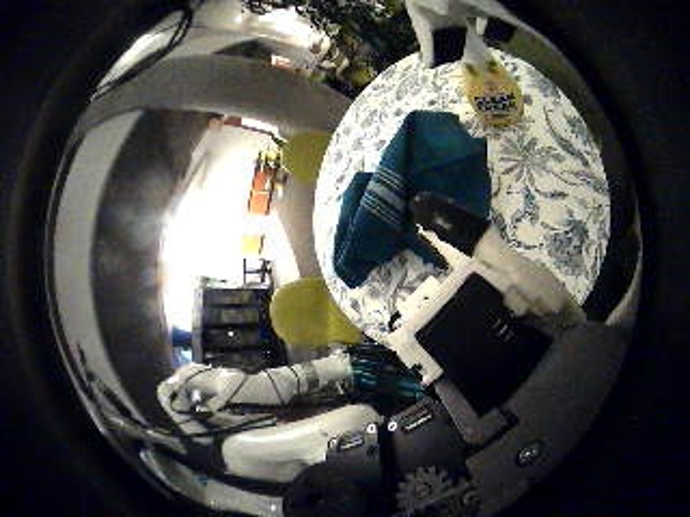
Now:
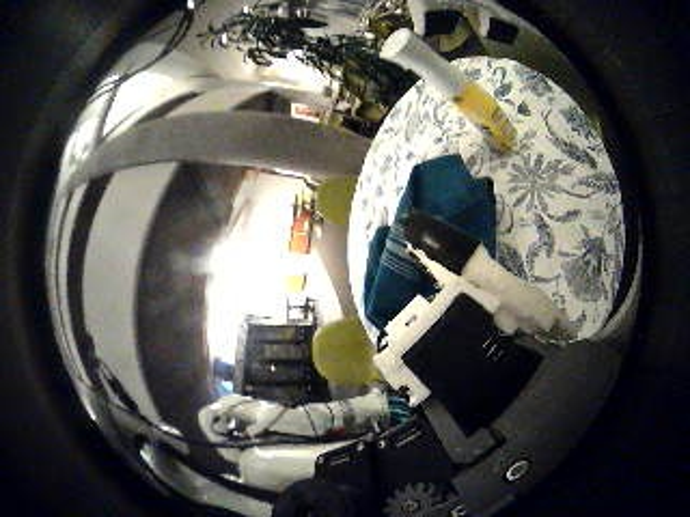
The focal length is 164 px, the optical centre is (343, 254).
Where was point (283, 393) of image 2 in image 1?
[242, 358]
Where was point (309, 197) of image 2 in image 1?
[274, 153]
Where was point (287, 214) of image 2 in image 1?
[249, 171]
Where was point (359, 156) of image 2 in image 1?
[336, 114]
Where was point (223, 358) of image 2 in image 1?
[180, 326]
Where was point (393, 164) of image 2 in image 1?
[378, 119]
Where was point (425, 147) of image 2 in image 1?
[417, 106]
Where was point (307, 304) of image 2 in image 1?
[264, 267]
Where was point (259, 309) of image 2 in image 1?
[216, 272]
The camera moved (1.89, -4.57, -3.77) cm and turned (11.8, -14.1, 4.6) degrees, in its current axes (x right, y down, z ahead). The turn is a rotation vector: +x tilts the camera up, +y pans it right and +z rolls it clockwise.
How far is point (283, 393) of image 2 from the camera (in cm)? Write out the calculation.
Same point in image 1: (242, 358)
Lens distortion: too large to triangulate
Depth by eye ≈ 266.4 cm
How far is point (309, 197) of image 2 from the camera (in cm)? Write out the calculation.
Same point in image 1: (274, 153)
Lens distortion: too large to triangulate
Depth by eye ≈ 522.5 cm
